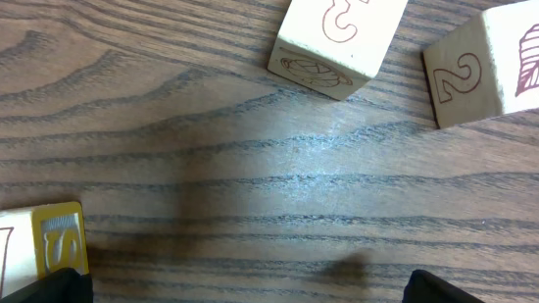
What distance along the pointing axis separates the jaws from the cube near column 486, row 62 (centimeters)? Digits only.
2.6
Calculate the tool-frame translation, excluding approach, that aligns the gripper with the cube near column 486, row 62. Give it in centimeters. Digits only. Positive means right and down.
(7.4, -6.1)
